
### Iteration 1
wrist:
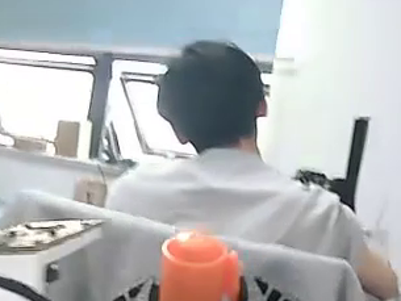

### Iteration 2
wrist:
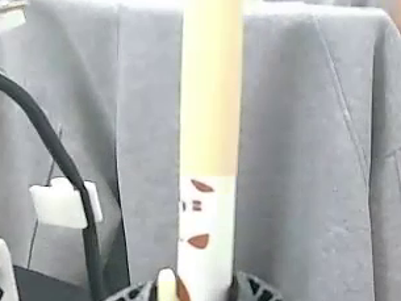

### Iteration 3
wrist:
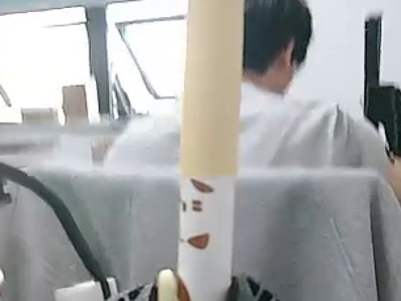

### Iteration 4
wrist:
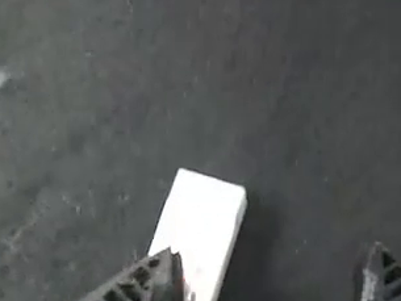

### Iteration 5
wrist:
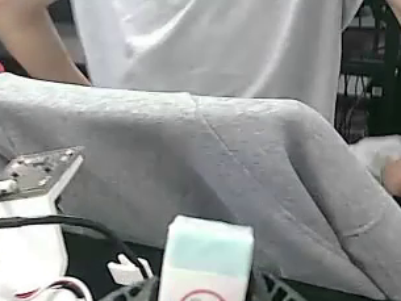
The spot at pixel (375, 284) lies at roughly 0.6m from the camera.
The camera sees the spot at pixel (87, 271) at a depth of 0.6m.
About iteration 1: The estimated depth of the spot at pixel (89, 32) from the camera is 2.6m.
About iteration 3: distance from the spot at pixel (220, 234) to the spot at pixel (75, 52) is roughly 2.6m
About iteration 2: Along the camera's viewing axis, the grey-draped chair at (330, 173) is 0.5m out.
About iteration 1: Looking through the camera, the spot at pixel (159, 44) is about 2.5m away.
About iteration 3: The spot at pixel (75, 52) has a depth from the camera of 2.6m.
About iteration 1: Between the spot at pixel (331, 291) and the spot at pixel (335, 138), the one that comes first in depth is the spot at pixel (331, 291).
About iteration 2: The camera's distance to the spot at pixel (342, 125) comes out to 0.5m.
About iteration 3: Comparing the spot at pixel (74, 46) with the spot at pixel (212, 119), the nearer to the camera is the spot at pixel (212, 119).
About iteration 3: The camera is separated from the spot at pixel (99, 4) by 2.5m.
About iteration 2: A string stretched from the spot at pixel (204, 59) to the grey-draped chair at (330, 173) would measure 0.4m.
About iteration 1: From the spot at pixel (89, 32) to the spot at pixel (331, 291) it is 2.2m.
